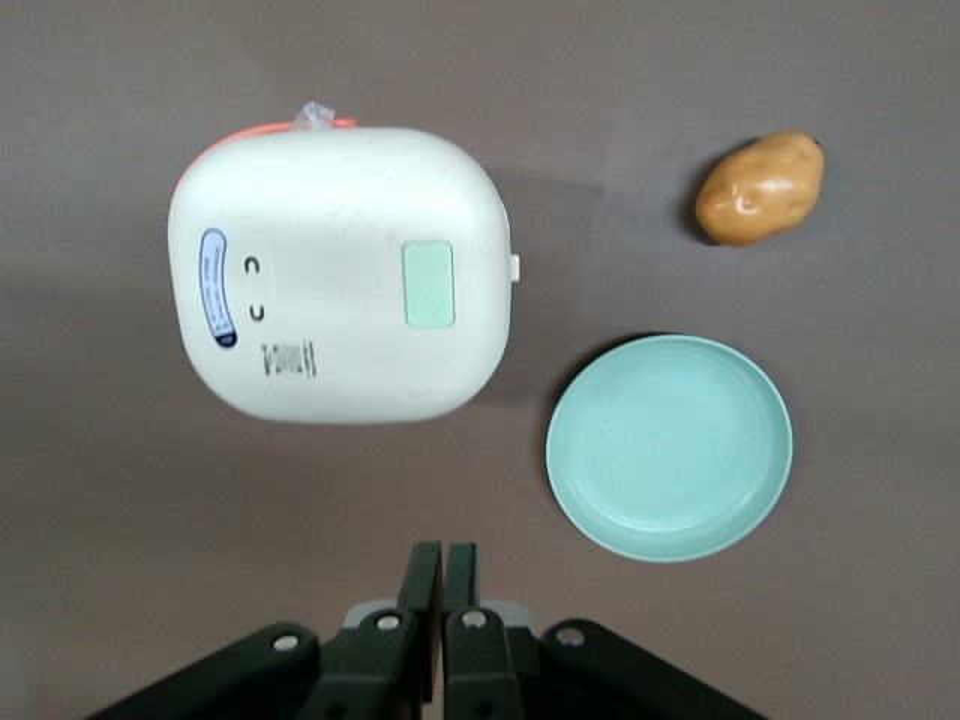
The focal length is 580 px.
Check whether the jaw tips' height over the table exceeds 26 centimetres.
Yep.
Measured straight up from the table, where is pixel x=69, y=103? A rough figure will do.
~0 centimetres.
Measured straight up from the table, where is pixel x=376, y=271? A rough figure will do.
~19 centimetres.
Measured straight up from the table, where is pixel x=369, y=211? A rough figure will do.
~19 centimetres.
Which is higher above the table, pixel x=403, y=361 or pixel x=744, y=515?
Pixel x=403, y=361.
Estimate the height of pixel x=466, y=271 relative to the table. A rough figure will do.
~18 centimetres.
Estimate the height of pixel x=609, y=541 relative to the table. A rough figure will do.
~2 centimetres.
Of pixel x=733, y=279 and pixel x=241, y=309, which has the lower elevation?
Pixel x=733, y=279.
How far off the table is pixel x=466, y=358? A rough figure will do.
~18 centimetres.
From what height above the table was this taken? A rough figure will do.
~48 centimetres.
